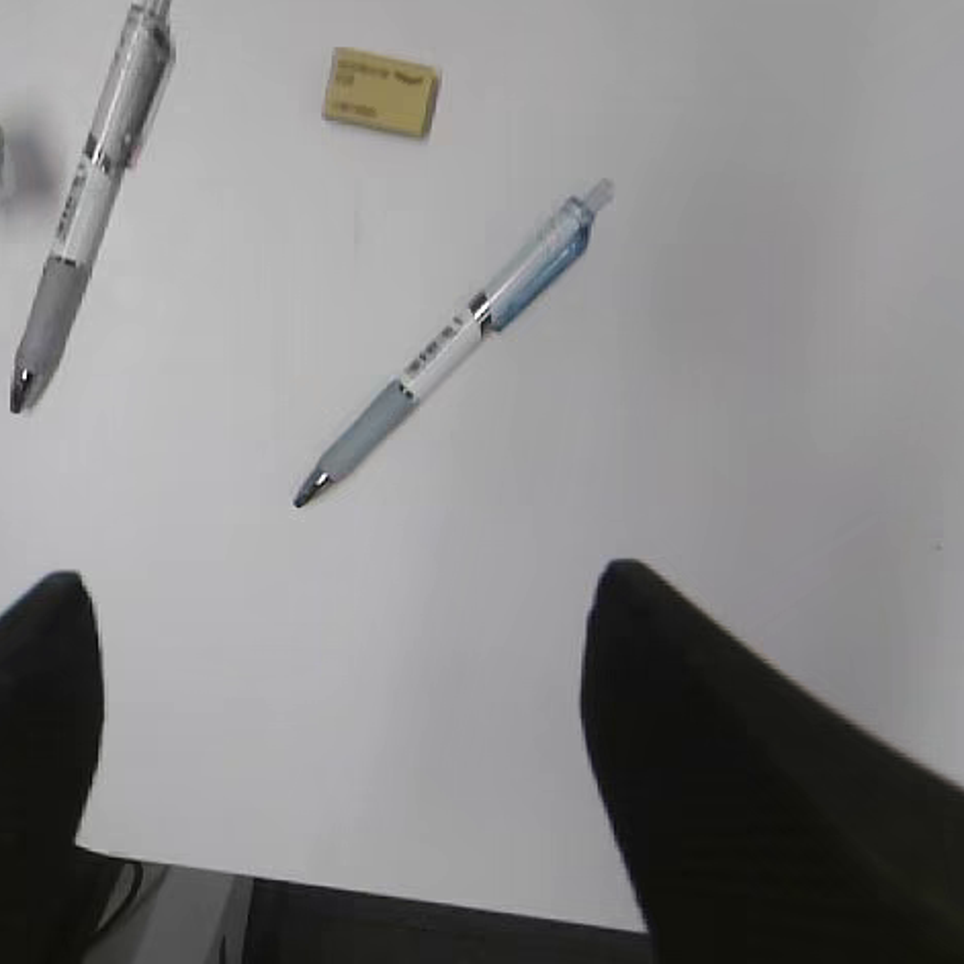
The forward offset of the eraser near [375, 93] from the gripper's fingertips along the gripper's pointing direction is 226 mm.
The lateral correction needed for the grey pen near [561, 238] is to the right.
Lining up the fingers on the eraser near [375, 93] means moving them 13 mm right and 41 mm up.
